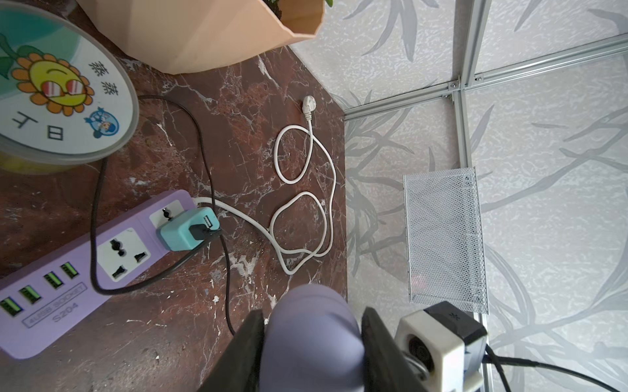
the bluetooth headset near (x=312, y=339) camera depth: 73 mm
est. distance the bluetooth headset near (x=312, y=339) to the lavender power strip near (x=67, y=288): 213 mm
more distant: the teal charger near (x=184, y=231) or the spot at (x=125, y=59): the spot at (x=125, y=59)
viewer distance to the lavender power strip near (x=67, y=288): 169 mm
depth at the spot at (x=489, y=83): 662 mm
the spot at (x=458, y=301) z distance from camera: 621 mm
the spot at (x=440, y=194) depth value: 662 mm
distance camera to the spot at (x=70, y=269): 171 mm
